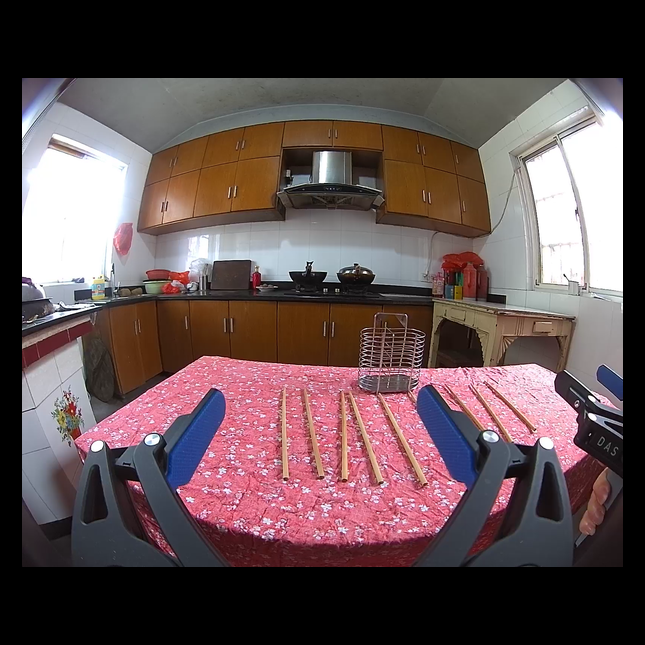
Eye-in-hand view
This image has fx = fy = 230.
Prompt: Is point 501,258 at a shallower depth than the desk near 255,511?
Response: Nope

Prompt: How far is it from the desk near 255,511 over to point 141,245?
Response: Approximately 2.76 meters

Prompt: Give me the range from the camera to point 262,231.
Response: Approximately 2.08 meters

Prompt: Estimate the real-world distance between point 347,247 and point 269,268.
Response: Approximately 0.77 meters

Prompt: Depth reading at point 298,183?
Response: Approximately 2.00 meters

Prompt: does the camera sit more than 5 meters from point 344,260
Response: Nope

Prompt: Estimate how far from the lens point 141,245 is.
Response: Approximately 1.87 meters

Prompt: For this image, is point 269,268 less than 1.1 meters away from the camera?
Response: Nope

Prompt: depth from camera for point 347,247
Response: Approximately 2.09 meters

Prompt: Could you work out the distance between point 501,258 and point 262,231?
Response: Approximately 2.28 meters

